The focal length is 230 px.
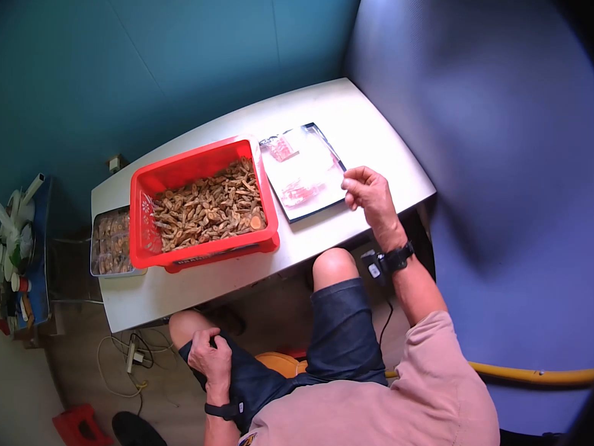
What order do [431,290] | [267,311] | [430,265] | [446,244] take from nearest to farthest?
[431,290], [446,244], [430,265], [267,311]

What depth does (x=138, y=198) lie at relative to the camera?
413 millimetres

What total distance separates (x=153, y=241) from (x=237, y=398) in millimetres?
392

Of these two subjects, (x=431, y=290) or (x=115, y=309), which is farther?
(x=115, y=309)

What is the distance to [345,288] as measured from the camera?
0.458 metres

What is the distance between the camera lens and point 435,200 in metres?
0.570

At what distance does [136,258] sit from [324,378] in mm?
464

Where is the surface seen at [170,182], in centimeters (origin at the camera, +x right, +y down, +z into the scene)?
(-29.4, -9.7, 48.5)

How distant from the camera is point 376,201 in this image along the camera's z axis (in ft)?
1.244

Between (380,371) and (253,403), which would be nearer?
(253,403)

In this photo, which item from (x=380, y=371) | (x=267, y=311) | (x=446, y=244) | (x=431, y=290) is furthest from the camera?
(x=267, y=311)

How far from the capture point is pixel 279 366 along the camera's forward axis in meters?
0.544

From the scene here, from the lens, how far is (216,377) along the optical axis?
1.171ft

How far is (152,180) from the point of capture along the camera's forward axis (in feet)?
1.453

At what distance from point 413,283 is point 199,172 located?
1.609ft

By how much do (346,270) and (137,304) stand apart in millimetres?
513

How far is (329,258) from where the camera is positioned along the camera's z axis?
50.0cm

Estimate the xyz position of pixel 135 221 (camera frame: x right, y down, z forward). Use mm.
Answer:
(-327, -5, 393)

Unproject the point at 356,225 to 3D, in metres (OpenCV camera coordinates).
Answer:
(0.140, 0.005, 0.544)

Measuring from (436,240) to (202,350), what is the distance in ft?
2.096

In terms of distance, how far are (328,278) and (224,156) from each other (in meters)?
0.337

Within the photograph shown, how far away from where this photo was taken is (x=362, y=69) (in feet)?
1.909

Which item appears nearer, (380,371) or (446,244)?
(380,371)
